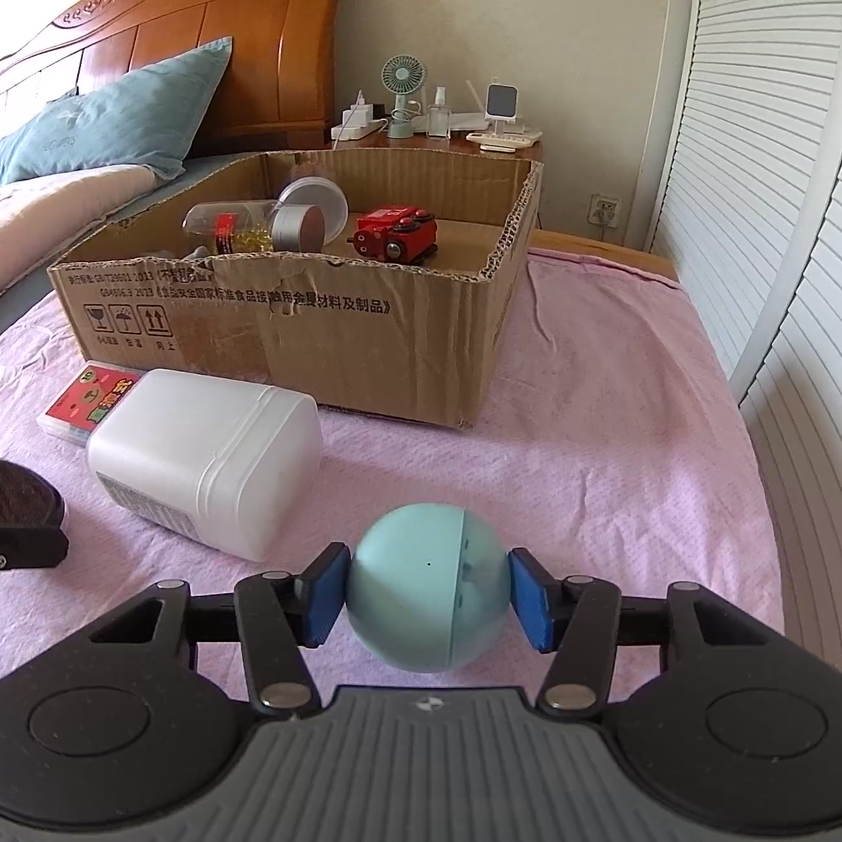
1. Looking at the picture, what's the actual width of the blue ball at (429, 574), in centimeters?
4.2 cm
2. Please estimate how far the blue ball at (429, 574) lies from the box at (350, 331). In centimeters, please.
10.8 cm
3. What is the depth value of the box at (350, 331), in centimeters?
18.5 cm
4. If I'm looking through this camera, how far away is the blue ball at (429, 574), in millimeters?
114 mm
